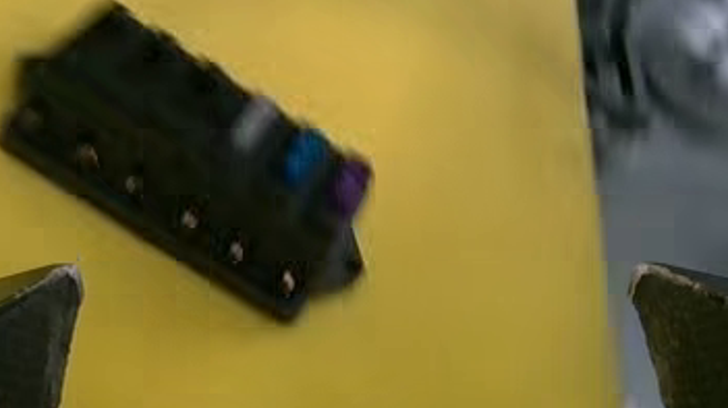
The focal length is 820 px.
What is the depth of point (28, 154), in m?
0.220
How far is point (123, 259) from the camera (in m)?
0.223
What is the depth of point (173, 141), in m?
0.208
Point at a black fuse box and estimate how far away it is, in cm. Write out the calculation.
Position in the image: (125, 119)
Opposite edges: (145, 237), (239, 88)
Size in pixels = sqrt((239 - 145)^2 + (237 - 88)^2) = 176 px
Physical size: about 4.7 cm
Distance = focal length * physical size / size in pixels = 820 * 4.7 / 176 = 21.9 cm
